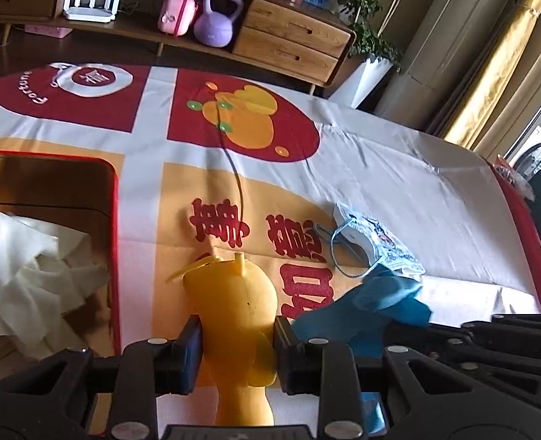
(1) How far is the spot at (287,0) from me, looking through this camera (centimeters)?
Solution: 147.1 cm
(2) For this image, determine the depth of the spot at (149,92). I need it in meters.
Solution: 0.426 m
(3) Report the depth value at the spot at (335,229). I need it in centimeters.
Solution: 38.2 cm
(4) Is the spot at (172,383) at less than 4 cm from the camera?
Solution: no
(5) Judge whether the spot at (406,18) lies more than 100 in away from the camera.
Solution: no
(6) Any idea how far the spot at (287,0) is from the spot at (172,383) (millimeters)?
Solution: 1747 mm
